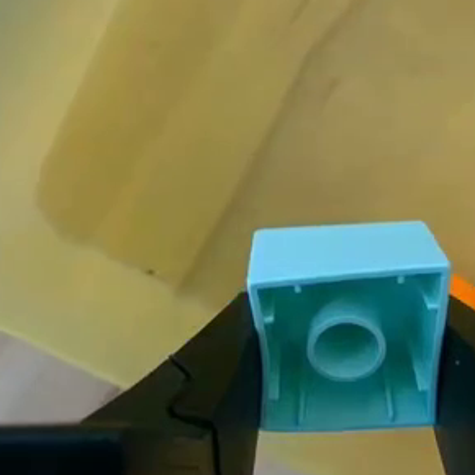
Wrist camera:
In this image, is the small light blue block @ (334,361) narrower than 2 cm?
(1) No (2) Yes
1
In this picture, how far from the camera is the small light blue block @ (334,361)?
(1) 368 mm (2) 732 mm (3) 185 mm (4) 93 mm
4
